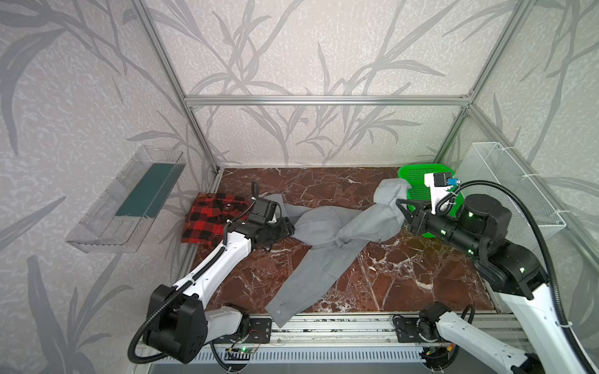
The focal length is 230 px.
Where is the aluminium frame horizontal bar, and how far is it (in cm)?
(188, 99), 96.4 cm
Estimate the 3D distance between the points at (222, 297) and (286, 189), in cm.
54.0
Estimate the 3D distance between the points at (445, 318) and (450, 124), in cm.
84.9
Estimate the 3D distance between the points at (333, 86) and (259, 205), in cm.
60.3
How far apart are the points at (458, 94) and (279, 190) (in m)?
0.908
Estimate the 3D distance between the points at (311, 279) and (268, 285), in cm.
16.0
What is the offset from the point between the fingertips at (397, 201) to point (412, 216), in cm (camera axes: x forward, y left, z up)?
-4.4, -2.2, -3.4
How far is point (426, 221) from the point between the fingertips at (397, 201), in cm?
10.2
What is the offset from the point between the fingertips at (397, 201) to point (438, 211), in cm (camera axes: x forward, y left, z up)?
-10.8, -4.9, -1.6
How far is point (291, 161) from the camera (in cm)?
126.9
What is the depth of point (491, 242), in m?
0.408
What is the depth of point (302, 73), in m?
0.909
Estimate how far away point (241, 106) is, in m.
1.010
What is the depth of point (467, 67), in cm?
89.0
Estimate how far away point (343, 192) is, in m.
1.144
